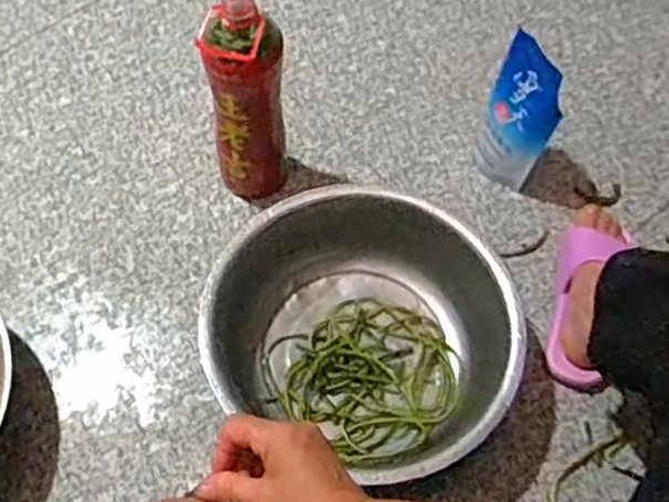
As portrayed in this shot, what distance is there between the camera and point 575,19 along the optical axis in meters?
1.170

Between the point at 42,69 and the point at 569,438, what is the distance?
878 millimetres

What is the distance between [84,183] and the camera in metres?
1.000

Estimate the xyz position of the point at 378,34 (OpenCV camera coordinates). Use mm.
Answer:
(61, -321, 1150)

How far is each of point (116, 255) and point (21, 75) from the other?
346 millimetres

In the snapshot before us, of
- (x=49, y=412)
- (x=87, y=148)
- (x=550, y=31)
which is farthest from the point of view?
(x=550, y=31)

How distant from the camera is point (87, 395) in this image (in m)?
0.856

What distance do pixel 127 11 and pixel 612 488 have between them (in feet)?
3.090

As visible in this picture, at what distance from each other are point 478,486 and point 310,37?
0.681 meters

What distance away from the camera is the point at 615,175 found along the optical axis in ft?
3.428

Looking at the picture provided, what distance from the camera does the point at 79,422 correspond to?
0.841 metres

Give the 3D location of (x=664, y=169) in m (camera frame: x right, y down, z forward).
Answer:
(0.439, -0.107, 1.053)

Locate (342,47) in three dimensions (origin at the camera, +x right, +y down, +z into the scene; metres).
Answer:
(0.007, -0.298, 1.131)

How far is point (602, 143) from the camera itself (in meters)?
1.075

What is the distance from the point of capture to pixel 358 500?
1.495 ft

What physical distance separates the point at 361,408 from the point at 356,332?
0.308 ft

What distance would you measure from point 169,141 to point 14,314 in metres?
0.318

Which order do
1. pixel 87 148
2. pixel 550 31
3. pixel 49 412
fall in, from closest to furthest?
pixel 49 412, pixel 87 148, pixel 550 31

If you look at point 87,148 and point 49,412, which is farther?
point 87,148

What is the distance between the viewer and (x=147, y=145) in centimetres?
103.6

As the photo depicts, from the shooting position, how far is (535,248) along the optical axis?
98.4 cm

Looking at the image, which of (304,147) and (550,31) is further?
(550,31)

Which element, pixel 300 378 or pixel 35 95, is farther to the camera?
pixel 35 95
